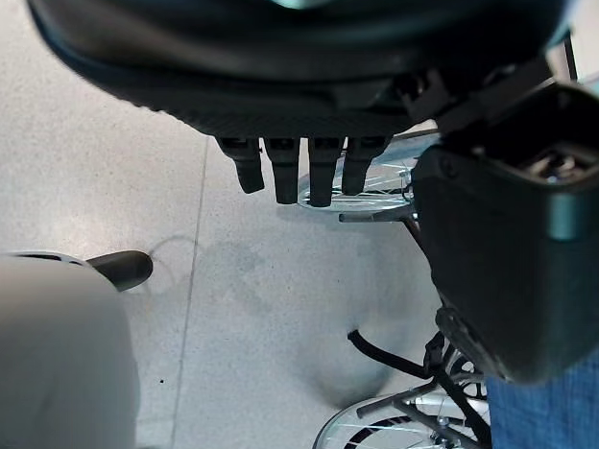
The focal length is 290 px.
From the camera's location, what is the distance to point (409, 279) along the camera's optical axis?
782 mm

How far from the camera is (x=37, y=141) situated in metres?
0.549

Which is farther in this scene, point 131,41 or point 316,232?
point 316,232

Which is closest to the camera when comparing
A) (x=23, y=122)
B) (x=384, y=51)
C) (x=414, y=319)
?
(x=384, y=51)

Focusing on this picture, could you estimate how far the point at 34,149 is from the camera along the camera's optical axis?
0.547m

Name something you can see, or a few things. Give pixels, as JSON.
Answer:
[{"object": "wheel", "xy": [405, 431]}]

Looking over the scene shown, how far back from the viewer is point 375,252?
75.7 cm

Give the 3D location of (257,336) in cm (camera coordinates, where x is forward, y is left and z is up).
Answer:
(65.5, 9.4, -25.3)

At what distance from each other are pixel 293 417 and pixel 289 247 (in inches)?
15.83

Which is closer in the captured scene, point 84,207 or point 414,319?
point 84,207

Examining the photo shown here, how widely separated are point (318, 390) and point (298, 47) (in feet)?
2.552

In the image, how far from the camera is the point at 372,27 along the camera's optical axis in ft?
0.145

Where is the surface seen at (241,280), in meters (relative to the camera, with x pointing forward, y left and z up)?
(0.647, 0.128, -0.125)

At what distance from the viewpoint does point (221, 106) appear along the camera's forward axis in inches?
2.36

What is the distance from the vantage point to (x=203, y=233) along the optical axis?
626 mm

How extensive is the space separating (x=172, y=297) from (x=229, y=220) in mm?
197

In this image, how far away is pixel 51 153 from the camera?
55.4 centimetres

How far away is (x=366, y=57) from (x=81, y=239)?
2.166 ft
